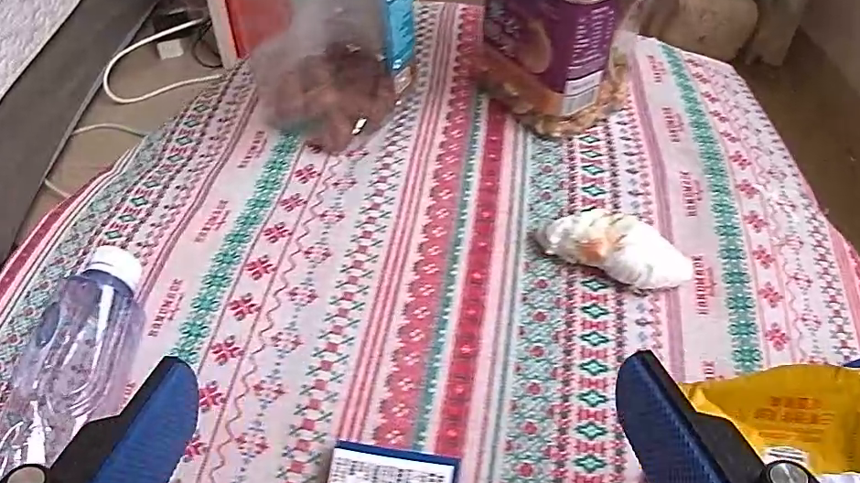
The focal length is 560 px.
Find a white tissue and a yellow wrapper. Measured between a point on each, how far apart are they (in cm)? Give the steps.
White tissue: at (614, 243), depth ≈ 30.5 cm
Yellow wrapper: at (828, 413), depth ≈ 20.6 cm
Gap in the image plane ≈ 11.9 cm
Depth gap = 30.5 - 20.6 = 9.9 cm
Distance = sqrt(gap in the image plane^2 + depth gap^2) = sqrt(11.9^2 + 9.9^2) = 15.5 cm
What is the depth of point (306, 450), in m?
0.25
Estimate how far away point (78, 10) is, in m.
0.76
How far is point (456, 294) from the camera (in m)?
0.32
